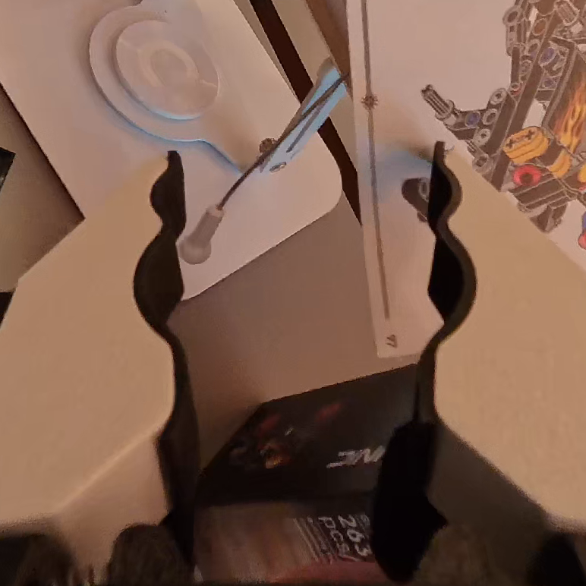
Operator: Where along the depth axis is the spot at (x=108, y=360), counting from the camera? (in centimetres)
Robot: 8.1 centimeters.
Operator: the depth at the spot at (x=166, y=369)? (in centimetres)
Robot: 8.0 centimeters.
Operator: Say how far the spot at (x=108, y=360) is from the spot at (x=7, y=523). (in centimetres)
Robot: 2.2 centimeters.
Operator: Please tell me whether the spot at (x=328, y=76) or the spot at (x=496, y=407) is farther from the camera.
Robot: The spot at (x=328, y=76).
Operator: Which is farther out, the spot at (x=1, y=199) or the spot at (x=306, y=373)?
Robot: The spot at (x=306, y=373).
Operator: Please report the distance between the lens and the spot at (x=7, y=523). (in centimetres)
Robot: 6.6 centimeters.
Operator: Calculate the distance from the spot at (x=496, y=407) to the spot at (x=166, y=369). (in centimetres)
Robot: 4.1 centimeters.
